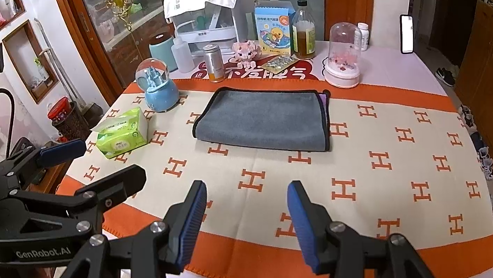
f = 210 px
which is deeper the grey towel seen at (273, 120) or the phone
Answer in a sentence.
That would be the phone.

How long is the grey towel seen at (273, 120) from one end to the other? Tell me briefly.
close to 30.1 centimetres

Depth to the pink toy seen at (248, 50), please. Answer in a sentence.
I'd estimate 64.9 centimetres.

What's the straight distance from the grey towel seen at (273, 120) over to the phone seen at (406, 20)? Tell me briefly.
Roughly 69.1 centimetres in a straight line.

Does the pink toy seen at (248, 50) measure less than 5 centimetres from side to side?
no

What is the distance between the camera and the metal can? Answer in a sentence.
It's 59.3 centimetres away.

